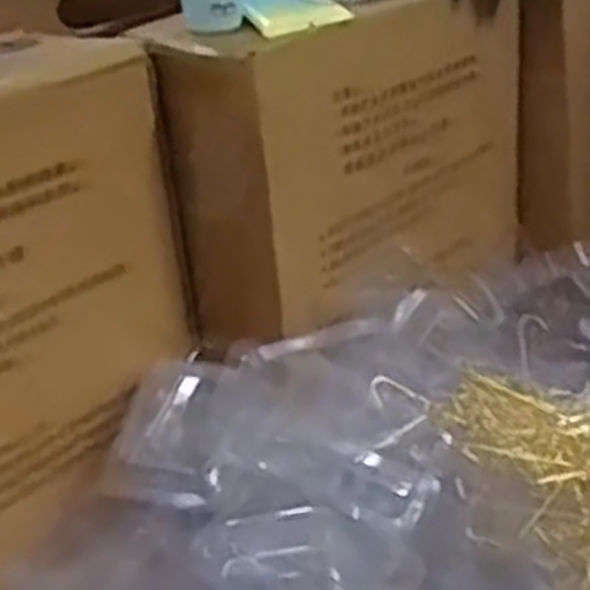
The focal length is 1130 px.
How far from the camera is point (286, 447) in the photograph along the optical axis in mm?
585

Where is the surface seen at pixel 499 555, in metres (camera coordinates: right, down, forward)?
(0.094, 0.120, 0.522)

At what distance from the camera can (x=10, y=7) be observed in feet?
2.650

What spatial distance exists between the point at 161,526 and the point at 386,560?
12.5cm

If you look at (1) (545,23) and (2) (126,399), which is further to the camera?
(1) (545,23)

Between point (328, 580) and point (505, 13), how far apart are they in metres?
0.436

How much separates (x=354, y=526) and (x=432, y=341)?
0.144 metres

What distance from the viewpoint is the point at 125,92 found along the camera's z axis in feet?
2.046

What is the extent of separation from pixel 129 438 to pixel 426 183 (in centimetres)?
26.2

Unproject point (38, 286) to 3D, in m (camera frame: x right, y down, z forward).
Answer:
(-0.137, -0.005, 0.618)

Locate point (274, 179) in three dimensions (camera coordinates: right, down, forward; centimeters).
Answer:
(-1.1, -6.5, 63.6)

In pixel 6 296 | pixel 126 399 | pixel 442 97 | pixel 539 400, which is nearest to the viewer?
pixel 539 400

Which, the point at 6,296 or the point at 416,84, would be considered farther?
the point at 416,84

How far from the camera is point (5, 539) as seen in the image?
2.073 feet

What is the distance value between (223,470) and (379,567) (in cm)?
11.7

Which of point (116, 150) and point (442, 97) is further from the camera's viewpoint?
point (442, 97)

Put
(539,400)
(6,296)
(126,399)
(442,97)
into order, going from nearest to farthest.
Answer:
(539,400) < (6,296) < (126,399) < (442,97)

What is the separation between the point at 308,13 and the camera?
25.72 inches

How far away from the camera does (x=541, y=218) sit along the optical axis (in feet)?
2.780

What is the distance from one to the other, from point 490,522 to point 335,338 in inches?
5.56

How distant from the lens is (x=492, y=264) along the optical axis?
827 millimetres

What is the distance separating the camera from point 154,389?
0.664 meters

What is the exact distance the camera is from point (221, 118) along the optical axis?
64.3cm
